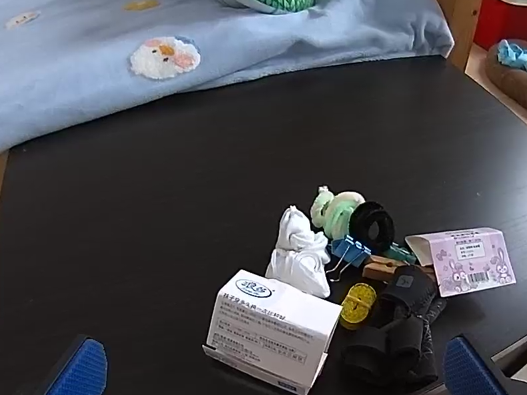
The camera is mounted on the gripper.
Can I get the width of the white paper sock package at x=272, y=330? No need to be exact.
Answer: about 66mm
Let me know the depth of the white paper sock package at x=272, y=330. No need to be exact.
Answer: about 212mm
